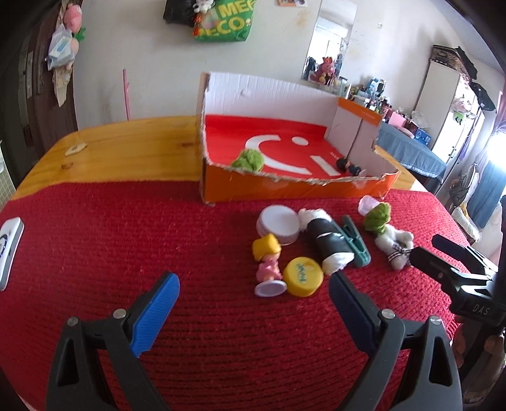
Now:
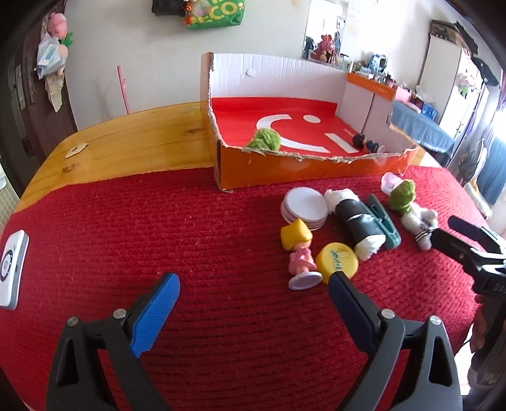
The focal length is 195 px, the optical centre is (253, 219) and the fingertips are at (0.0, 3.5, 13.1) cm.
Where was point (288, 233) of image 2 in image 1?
[259, 245]
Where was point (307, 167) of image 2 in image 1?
[284, 187]
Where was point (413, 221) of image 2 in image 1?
[387, 241]
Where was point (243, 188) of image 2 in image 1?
[224, 202]
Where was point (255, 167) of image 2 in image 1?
[236, 185]
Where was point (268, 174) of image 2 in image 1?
[247, 191]
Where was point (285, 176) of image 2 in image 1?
[264, 194]
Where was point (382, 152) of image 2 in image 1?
[363, 175]
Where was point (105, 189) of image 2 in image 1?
[100, 191]
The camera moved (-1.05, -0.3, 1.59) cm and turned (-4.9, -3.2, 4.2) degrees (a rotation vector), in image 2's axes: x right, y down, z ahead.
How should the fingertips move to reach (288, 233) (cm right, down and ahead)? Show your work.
In image 1: (259, 245)
Lens distortion: small
With the camera's turn undone = (259, 245) rotated by (4.9, 3.2, -4.2) degrees = (271, 227)
Disparity in x = 271 - 288 = -17 px
Pixels from centre = 271 - 253 = 18 px
Depth = (focal length * move right - pixels from centre * move ahead) / disparity = (195 * (-1.05) - 18 * 1.59) / (-17) = (-204.75 - 28.62) / (-17) = -233.37 / (-17) = 13.7 cm
Right of the camera = (x - centre x) * depth / focal length = (288 - 253) * 13.7 / 195 = 2.5 cm
Down from the camera = (y - centre y) * depth / focal length = (233 - 219) * 13.7 / 195 = 1.0 cm
Offset = (right, down, depth) - fingertips = (2.5, 1.0, 13.7) - (0.0, 3.5, 13.1) = (2.5, -2.5, 0.6) cm
Between the fingers? no
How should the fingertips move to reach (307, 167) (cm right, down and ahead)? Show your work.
In image 1: (284, 187)
Lens distortion: too large to triangulate
Depth ~ 15.8 cm
Right of the camera ~ 4.6 cm
Down from the camera ~ -4.5 cm
Offset = (right, down, depth) - fingertips = (4.6, -4.5, 15.8) - (0.0, 3.5, 13.1) = (4.6, -8.0, 2.7) cm
Between the fingers? no
